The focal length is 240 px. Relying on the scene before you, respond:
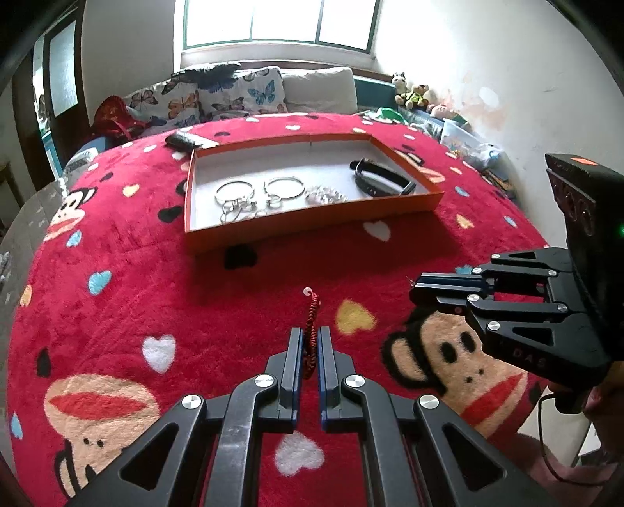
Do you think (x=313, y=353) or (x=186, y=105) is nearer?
(x=313, y=353)

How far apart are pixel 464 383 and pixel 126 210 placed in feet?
1.351

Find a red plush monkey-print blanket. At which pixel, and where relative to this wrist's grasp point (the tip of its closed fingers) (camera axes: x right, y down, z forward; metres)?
(156, 273), offset (-0.142, -0.033, 0.055)

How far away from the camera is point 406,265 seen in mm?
220

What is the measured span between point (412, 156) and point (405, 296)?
0.349 m

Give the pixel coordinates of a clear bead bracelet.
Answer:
(326, 195)

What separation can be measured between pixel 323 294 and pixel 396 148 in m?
0.390

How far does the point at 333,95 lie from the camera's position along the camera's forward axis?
1445 millimetres

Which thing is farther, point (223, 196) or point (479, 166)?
point (479, 166)

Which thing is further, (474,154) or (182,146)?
(474,154)

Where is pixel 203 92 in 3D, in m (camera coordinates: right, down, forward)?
(-0.730, -1.200, 1.156)

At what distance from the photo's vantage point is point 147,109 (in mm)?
1004

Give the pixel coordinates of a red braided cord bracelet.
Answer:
(312, 312)

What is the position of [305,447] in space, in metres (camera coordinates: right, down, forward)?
(-0.004, 0.108, 0.118)

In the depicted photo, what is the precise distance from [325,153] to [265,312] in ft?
0.930

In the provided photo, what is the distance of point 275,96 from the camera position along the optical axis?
133.8 cm

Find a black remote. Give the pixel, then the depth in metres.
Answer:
(183, 140), 0.336 metres

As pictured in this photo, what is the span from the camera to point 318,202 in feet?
0.865

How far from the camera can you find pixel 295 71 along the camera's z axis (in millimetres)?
1350

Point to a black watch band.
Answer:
(380, 181)

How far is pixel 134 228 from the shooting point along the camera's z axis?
0.715ft

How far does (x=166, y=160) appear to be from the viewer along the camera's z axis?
1.031 feet

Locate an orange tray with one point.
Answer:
(312,226)
